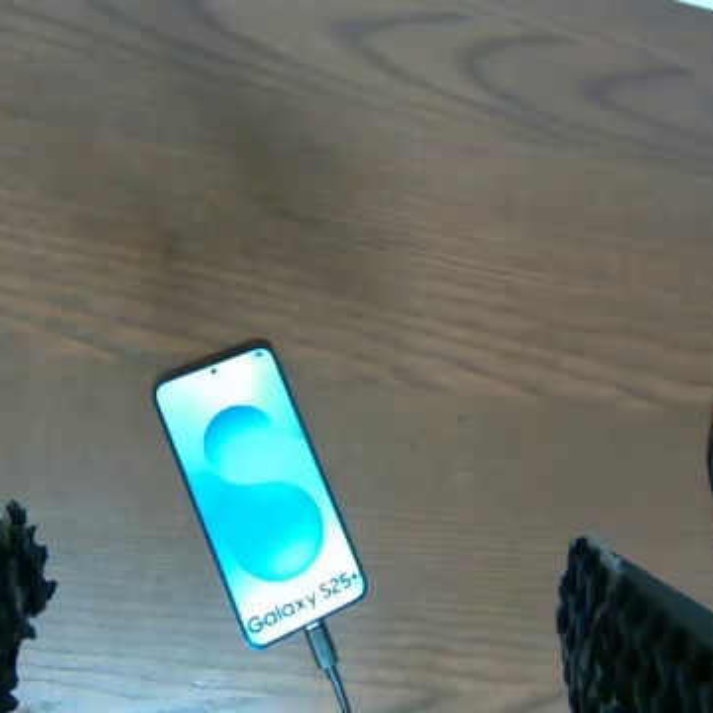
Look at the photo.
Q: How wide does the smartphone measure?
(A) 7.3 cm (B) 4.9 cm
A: (A) 7.3 cm
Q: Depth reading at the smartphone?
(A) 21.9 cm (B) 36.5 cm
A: (B) 36.5 cm
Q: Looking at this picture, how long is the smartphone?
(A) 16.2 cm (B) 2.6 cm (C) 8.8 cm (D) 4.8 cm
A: (A) 16.2 cm
